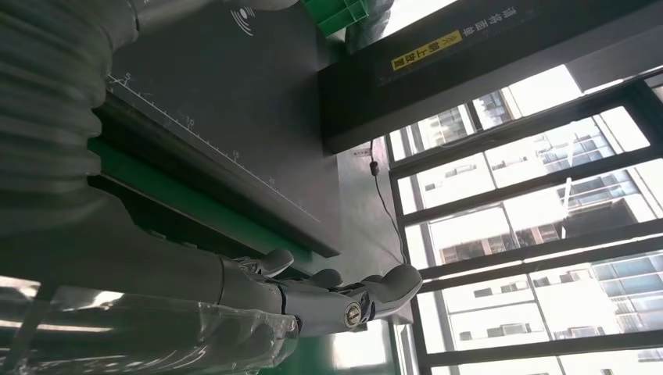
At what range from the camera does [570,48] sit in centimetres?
37.1

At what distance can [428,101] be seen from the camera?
16.87 inches

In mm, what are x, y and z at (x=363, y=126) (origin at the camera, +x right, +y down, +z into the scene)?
(45, -90, 461)

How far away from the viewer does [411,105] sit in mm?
434

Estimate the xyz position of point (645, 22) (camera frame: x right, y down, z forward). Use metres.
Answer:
(0.329, -0.177, 0.349)

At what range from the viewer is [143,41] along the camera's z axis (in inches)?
9.71

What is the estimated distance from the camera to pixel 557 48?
371mm

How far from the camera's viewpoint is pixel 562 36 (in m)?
0.368

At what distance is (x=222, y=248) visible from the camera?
0.327 meters

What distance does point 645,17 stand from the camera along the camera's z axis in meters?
0.346

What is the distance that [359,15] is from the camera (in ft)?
2.324
